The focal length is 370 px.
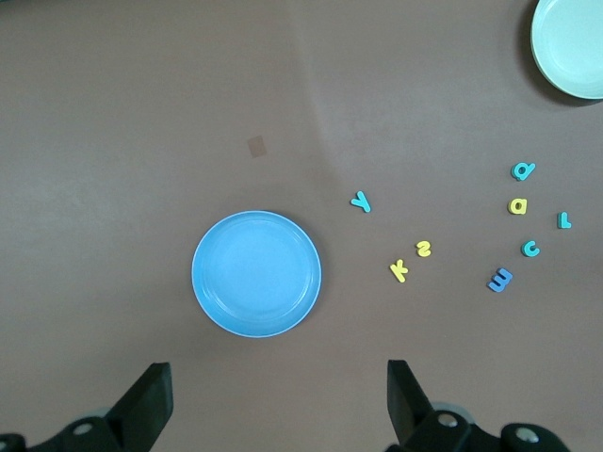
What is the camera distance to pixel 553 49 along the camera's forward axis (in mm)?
538

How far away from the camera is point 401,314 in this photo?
589mm

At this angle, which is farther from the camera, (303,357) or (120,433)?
(303,357)

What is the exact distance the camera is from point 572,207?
1.867ft

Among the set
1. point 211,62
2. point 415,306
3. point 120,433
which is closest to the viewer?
point 120,433

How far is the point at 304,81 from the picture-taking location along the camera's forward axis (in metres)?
0.55

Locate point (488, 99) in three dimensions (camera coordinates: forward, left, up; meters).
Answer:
(0.554, -0.281, 0.200)

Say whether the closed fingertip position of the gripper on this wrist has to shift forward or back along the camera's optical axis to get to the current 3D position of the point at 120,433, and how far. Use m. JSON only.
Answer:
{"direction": "back", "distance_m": 0.053}

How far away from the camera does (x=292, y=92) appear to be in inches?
21.80

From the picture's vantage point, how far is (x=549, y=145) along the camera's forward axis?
560 millimetres

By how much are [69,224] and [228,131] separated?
0.963 ft

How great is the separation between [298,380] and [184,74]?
0.52m

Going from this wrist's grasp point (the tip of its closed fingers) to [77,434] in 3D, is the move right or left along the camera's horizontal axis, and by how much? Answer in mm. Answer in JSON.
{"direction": "left", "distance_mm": 52}

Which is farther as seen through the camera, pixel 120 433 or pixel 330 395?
pixel 330 395

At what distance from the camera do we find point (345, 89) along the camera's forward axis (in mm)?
553

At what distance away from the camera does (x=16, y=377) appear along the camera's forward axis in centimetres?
60.0

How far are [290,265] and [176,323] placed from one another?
0.21m

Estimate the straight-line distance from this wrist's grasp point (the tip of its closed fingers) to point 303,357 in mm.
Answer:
457

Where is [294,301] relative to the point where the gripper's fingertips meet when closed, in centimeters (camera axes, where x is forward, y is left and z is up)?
(41.5, 0.6, -5.1)

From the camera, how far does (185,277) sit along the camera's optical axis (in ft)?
1.92

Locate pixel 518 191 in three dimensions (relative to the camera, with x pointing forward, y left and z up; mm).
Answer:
(567, -335, 60)

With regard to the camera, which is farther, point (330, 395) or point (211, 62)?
point (330, 395)

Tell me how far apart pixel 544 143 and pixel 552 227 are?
13.2cm

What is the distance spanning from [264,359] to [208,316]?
0.11m

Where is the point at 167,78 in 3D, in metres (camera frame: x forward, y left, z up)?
(0.551, 0.208, 0.230)

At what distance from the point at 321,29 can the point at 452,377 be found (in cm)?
58.9

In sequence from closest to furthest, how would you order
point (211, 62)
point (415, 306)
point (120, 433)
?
point (120, 433), point (211, 62), point (415, 306)
